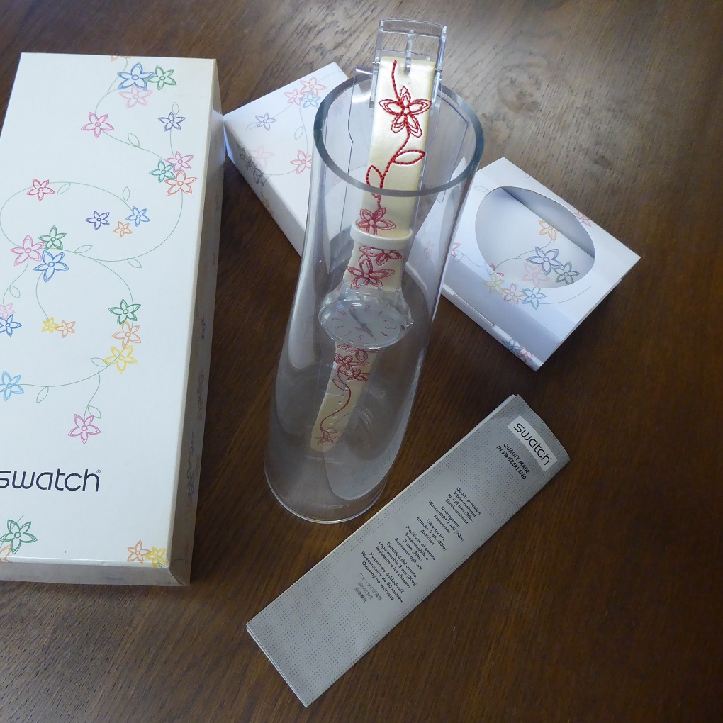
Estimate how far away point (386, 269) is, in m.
0.25
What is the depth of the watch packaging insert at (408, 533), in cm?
35.4
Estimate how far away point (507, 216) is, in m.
0.47
